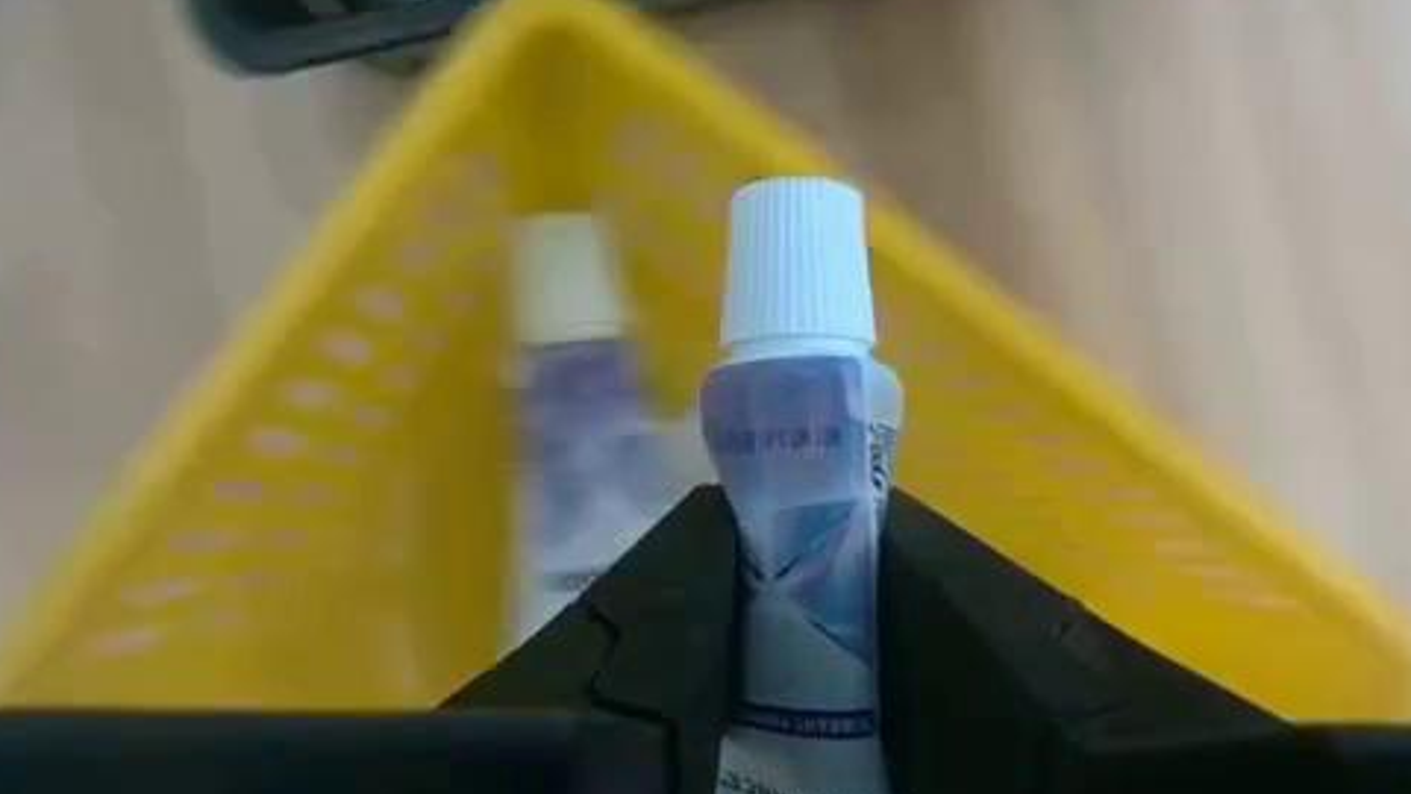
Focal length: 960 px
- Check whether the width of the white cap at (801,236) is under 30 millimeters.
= yes
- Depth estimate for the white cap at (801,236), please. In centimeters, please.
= 9.8
